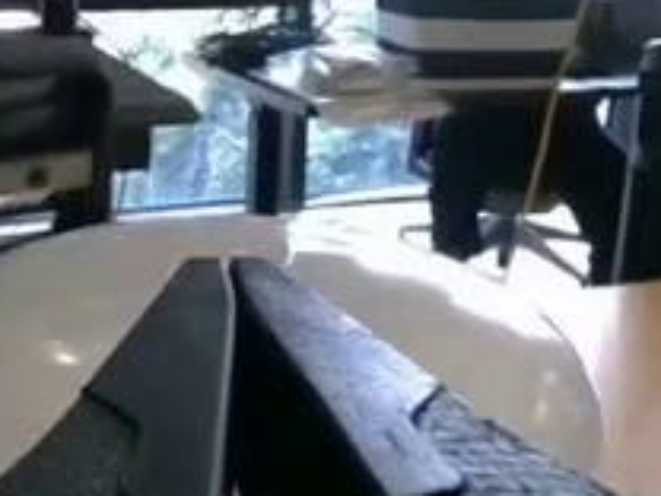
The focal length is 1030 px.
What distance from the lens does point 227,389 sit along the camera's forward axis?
0.078 meters

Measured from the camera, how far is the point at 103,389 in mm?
75

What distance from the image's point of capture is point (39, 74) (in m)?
0.237

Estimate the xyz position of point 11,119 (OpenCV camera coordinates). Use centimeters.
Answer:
(-7.5, -3.0, 23.3)

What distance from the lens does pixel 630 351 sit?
82.4 cm

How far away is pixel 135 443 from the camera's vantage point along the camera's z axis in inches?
2.63

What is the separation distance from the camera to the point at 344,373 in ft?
0.261

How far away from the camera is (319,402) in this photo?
75 millimetres

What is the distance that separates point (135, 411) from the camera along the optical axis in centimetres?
7.1

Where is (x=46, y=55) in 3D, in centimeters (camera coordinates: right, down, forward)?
(-6.9, -4.6, 24.0)

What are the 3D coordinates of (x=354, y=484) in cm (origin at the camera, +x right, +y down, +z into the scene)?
(0.1, 1.4, 6.7)

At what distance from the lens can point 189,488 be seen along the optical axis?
0.063m
